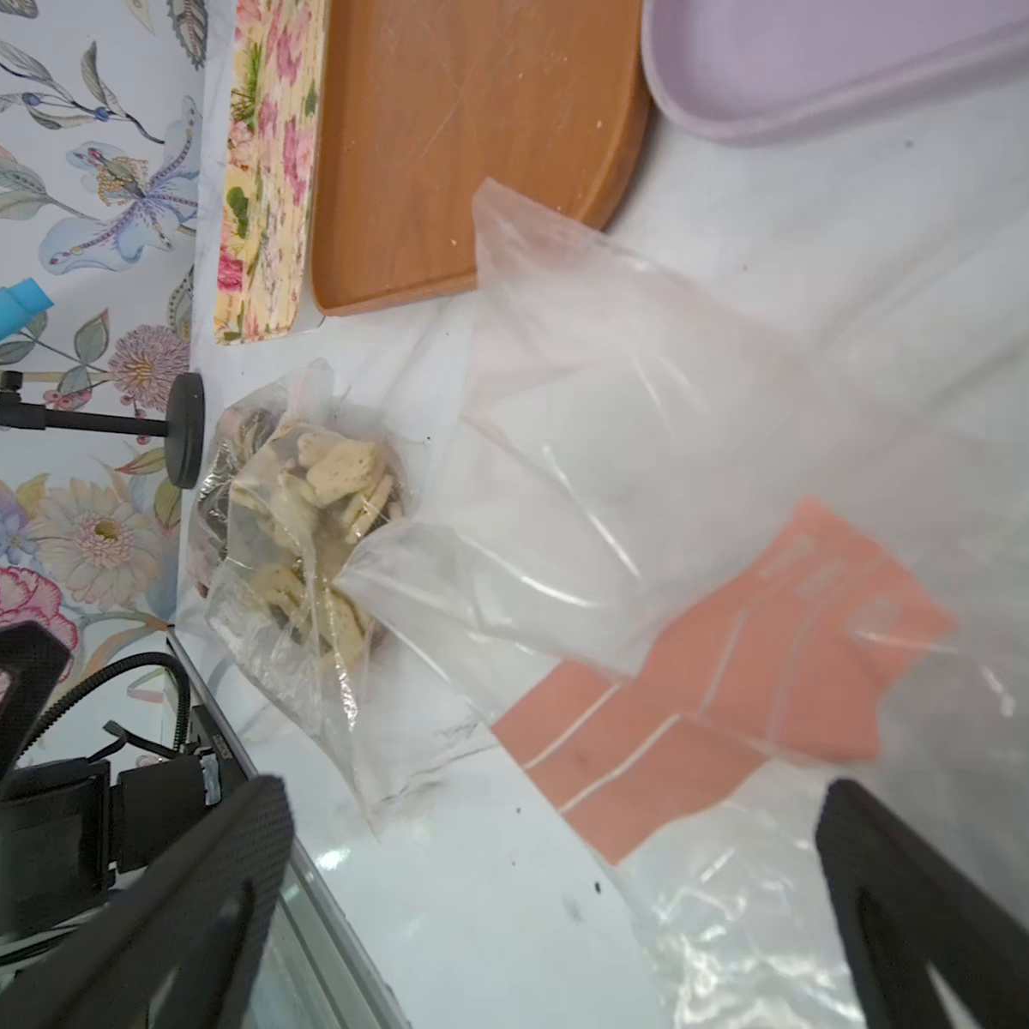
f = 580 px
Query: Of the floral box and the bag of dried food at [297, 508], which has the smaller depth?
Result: The bag of dried food is closer to the camera.
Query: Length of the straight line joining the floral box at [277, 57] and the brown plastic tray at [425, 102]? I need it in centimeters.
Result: Estimated: 25.1cm.
